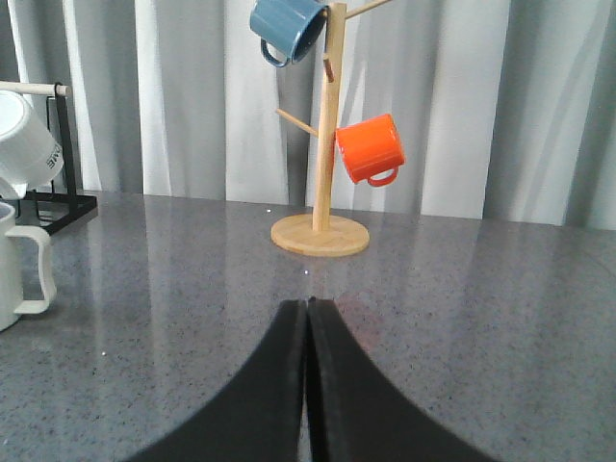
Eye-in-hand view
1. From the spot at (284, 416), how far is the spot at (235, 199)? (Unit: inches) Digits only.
28.9
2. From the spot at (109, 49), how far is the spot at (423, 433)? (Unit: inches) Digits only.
32.1
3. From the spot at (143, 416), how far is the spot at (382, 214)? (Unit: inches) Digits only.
20.0
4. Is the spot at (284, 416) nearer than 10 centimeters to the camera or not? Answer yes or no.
yes
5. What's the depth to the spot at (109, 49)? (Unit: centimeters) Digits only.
75.0
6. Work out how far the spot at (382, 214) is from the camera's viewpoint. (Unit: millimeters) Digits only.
748
